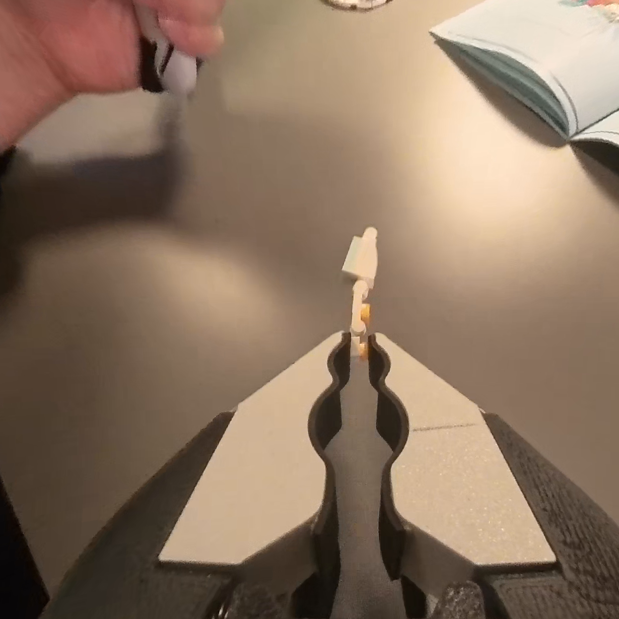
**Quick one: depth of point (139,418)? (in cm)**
approximately 18.7 cm

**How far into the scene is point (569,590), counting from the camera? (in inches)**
approximately 2.0 in

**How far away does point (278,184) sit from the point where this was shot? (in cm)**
approximately 24.5 cm

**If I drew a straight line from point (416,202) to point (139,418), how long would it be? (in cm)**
approximately 17.3 cm

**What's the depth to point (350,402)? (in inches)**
approximately 6.7 in

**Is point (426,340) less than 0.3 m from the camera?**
yes

